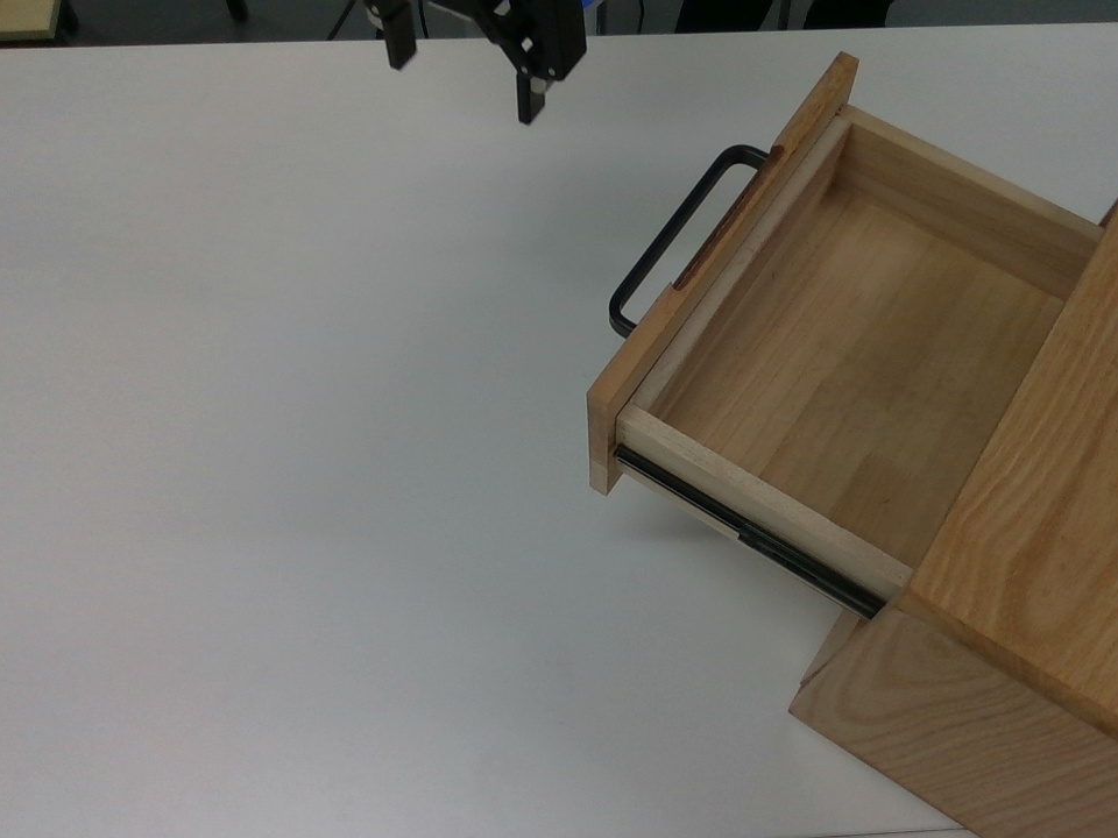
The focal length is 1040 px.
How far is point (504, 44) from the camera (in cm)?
58.2
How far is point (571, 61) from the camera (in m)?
0.58
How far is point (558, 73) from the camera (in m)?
0.58
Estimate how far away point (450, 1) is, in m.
0.58
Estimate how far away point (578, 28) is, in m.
0.58
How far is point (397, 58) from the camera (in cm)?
64.2
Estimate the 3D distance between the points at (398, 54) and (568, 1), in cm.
13.7
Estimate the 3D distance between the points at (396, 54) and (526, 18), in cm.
10.1
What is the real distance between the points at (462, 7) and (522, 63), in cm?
4.4
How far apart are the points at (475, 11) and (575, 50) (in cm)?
5.9
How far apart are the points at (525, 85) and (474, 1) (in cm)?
5.8
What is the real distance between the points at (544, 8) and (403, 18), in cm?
12.3
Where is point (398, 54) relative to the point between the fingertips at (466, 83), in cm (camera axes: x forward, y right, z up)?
-0.3, -4.1, 1.7
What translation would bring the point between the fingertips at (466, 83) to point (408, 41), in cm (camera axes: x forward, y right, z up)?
0.1, -3.6, 2.6
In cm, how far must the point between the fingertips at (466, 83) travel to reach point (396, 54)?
4.6
